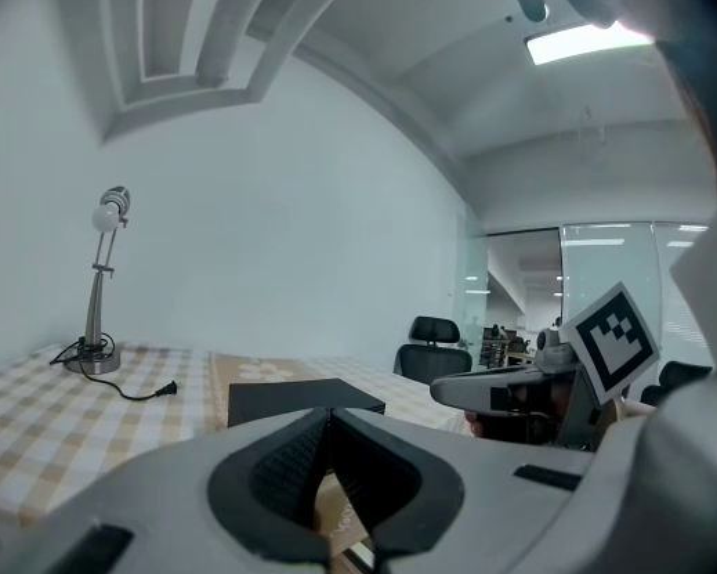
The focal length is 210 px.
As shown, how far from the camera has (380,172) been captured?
1243 mm

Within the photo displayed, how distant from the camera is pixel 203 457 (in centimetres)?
4.1

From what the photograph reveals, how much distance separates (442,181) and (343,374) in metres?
1.94

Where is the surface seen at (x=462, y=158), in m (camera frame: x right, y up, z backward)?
(1.513, 1.835, -2.674)

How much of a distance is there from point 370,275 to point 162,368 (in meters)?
1.00

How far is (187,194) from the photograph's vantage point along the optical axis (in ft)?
1.83

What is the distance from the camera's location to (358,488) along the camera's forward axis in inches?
2.69

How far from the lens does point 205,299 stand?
1.963 ft

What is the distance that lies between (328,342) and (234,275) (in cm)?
51.4

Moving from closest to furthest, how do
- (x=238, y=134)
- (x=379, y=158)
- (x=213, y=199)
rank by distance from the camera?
(x=213, y=199) → (x=238, y=134) → (x=379, y=158)

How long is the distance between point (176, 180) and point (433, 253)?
1643mm

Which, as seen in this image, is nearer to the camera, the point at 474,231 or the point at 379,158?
the point at 379,158

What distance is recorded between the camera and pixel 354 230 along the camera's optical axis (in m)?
1.07

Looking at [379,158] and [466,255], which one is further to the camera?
[466,255]

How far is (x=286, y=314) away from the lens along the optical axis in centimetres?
80.8

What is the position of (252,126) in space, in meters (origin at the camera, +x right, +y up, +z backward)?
(-0.428, 0.710, -0.712)

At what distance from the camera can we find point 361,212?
1.11m

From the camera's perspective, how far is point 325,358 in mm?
903

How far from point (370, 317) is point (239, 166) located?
95.3 centimetres

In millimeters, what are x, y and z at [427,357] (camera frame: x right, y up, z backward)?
(474, -466, -1344)

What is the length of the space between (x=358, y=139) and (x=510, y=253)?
15.763 ft

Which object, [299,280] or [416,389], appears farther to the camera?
[299,280]

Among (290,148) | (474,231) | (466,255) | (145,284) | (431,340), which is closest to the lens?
(145,284)
